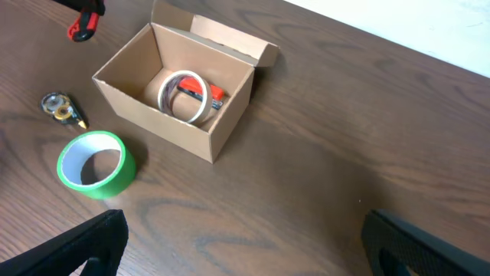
Would tapping the green tape roll located at (93, 142) from the left move it closer to the middle of the image?
Yes.
If the gripper moved left, as seen from its wrist camera, would that carry it toward the white tape roll located at (204, 108)?
Yes.
To widen the gap between the green tape roll located at (93, 142) and the white tape roll located at (204, 108) by moving only the green tape roll located at (93, 142), should it be shoved right or left in the image?
Left.
